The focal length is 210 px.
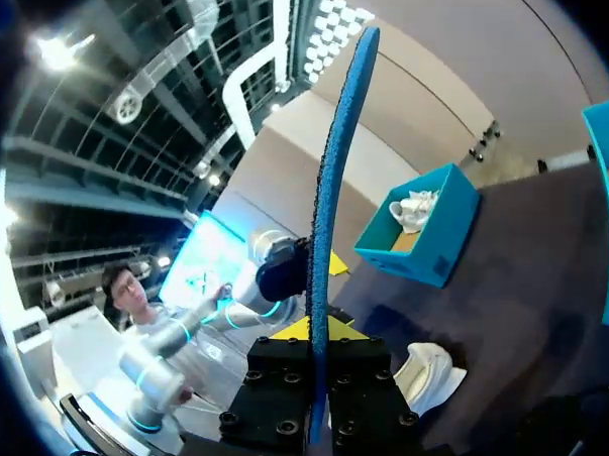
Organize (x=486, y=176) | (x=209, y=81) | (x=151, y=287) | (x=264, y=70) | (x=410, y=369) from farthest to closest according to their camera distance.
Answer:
(x=151, y=287)
(x=264, y=70)
(x=209, y=81)
(x=486, y=176)
(x=410, y=369)

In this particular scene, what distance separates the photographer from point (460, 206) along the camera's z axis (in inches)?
17.22

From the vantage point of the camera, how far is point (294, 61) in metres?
4.603

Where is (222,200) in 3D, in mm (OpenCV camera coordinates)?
(-813, -280, 1996)

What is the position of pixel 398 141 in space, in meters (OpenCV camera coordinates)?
(0.974, -0.930, 1.968)

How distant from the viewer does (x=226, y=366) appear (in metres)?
0.764

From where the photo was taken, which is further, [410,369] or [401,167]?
[401,167]

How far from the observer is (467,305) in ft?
1.051

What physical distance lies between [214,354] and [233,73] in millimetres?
4906

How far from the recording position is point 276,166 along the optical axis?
5.969 ft

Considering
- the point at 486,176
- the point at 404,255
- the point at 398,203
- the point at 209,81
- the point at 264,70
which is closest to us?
the point at 404,255

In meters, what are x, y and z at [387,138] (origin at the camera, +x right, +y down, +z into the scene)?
(0.855, -0.958, 1.991)

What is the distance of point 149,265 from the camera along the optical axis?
572.6 centimetres

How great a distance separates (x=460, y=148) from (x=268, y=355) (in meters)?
2.588

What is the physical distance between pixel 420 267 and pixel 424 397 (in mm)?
284

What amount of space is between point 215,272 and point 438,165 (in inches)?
98.92

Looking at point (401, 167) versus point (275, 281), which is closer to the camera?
point (275, 281)

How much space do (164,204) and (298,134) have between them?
18.741 ft

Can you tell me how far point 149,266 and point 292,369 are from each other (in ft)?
25.530

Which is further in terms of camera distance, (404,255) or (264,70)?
(264,70)

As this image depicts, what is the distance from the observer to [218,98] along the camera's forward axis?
4463mm

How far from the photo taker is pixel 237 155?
20.447 ft

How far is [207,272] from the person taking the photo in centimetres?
172.0
